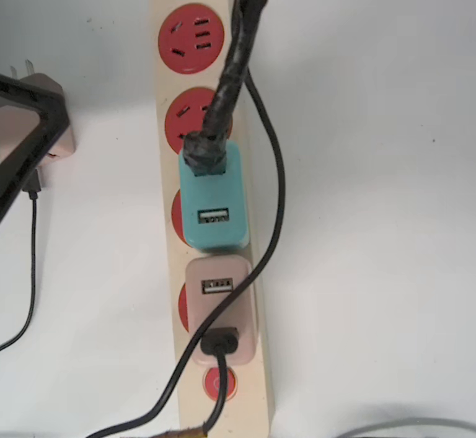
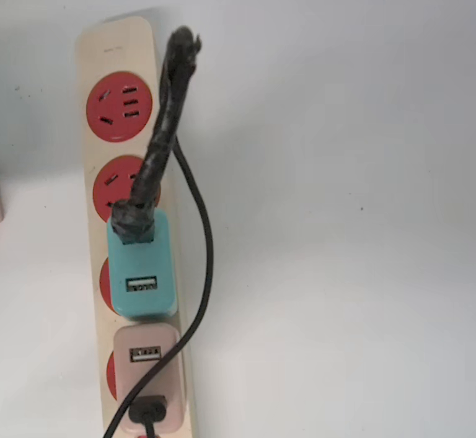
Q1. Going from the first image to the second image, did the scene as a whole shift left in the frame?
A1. yes

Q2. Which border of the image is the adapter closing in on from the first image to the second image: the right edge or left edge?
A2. left edge

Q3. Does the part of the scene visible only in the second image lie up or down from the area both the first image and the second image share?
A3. up

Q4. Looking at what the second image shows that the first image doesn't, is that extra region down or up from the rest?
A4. up

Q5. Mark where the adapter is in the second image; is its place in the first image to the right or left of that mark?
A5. right

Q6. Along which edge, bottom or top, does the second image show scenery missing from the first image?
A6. top

